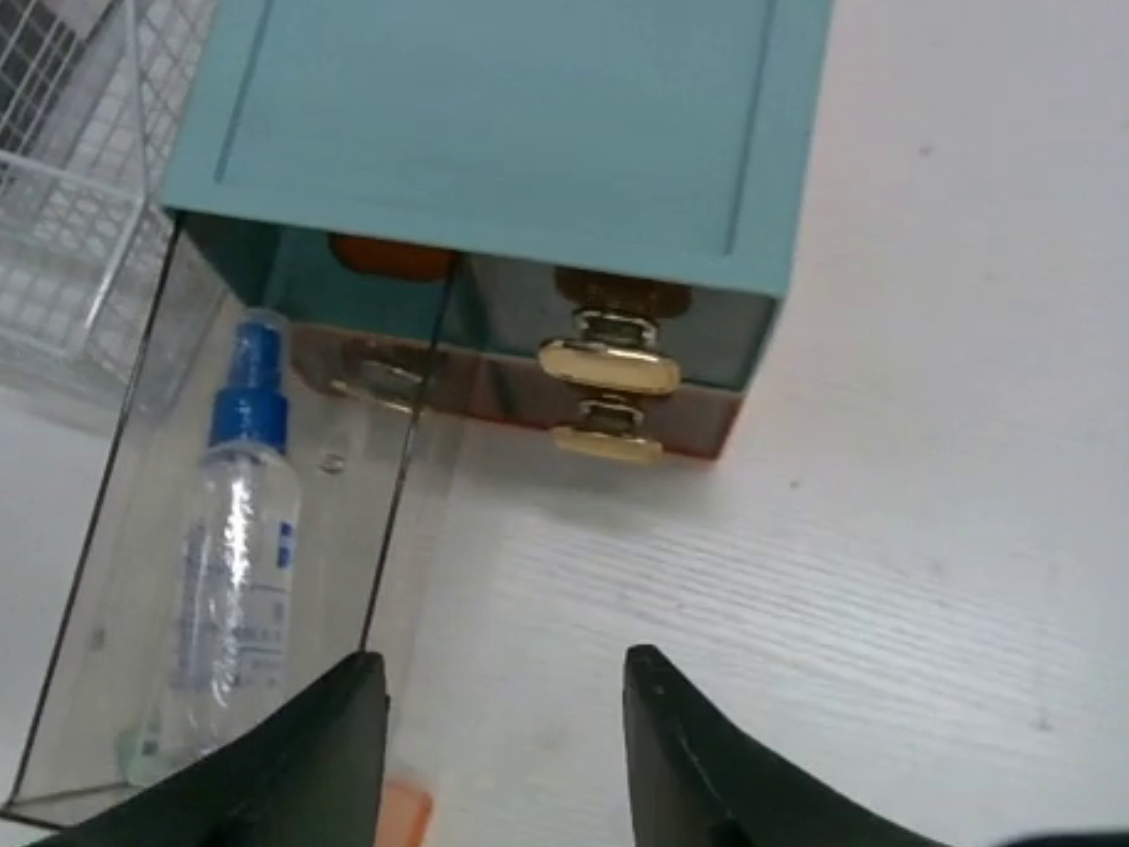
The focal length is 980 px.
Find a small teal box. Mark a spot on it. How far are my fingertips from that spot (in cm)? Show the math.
Where the fingertips would meet: at (504, 669), depth: about 14.9 cm
Small teal box: at (574, 122), depth: about 24.8 cm
Ahead = object depth - fingertip depth = 24.8 - 14.9 = 9.9 cm
Right of the fingertips: about 1.4 cm
Down from the fingertips: about -12.7 cm
Distance = sqrt(ahead^2 + right^2 + down^2) = sqrt(9.9^2 + 1.4^2 + (-12.7)^2) = 16.2 cm
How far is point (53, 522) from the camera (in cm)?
39.1
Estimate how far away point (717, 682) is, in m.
0.36
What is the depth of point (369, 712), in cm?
13.2
